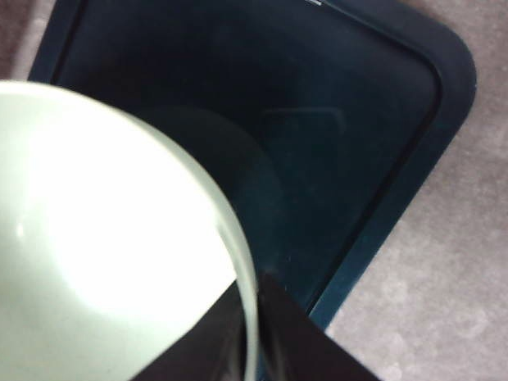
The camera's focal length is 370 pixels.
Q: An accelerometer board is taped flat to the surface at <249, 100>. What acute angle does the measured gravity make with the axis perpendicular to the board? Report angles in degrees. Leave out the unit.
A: 1
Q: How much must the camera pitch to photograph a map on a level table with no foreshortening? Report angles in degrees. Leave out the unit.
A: 12
